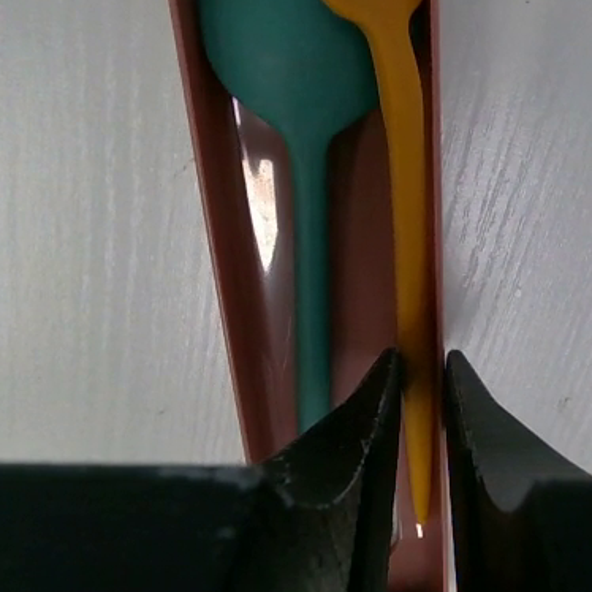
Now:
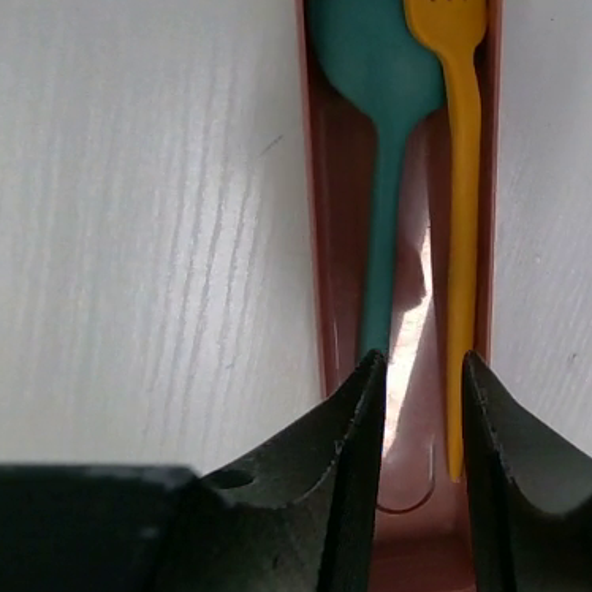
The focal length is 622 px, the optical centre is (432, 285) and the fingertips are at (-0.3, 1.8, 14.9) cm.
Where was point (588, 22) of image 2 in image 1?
[574, 3]
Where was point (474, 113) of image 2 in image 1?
[412, 101]
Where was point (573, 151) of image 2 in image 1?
[559, 162]
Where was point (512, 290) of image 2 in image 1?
[487, 327]
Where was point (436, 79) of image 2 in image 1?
[361, 67]
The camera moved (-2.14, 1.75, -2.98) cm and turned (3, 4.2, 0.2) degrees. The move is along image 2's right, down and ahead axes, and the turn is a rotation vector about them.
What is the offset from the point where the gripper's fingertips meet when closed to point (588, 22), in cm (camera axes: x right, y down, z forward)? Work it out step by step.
Match in image 1: (574, 3)
Lens distortion: small
With the camera's turn undone = (574, 3) rotated by (-3, -4.2, -0.2) degrees = (523, 45)
Disparity in x = 523 - 588 = -65 px
Pixels from centre = 523 - 432 = 91 px
Depth = (focal length * move right - pixels from centre * move ahead) / disparity = (622 * (-2.14) - 91 * (-2.98)) / (-65) = (-1331.08 - (-271.18)) / (-65) = -1059.9 / (-65) = 16.3 cm
Right of the camera = (x - centre x) * depth / focal length = (588 - 432) * 16.3 / 622 = 4.1 cm
Down from the camera = (y - centre y) * depth / focal length = (22 - 285) * 16.3 / 622 = -6.9 cm
From the fingertips = (right, down, depth) - fingertips = (4.1, -6.9, 16.3) - (-0.3, 1.8, 14.9) = (4.4, -8.7, 1.4) cm
Would closing now pinch that exact spot? no
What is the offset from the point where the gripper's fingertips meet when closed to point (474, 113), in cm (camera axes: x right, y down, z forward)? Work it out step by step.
Match in image 1: (412, 101)
Lens distortion: small
With the camera's turn undone = (412, 101) rotated by (-3, -4.2, -0.2) degrees = (366, 135)
Disparity in x = 366 - 474 = -108 px
Pixels from centre = 366 - 432 = -66 px
Depth = (focal length * move right - pixels from centre * move ahead) / disparity = (622 * (-2.14) - (-66) * (-2.98)) / (-108) = (-1331.08 - 196.68) / (-108) = -1527.76 / (-108) = 14.1 cm
Right of the camera = (x - centre x) * depth / focal length = (474 - 432) * 14.1 / 622 = 1.0 cm
Down from the camera = (y - centre y) * depth / focal length = (113 - 285) * 14.1 / 622 = -3.9 cm
From the fingertips = (right, down, depth) - fingertips = (1.0, -3.9, 14.1) - (-0.3, 1.8, 14.9) = (1.3, -5.7, -0.8) cm
Would closing now pinch that exact spot? no
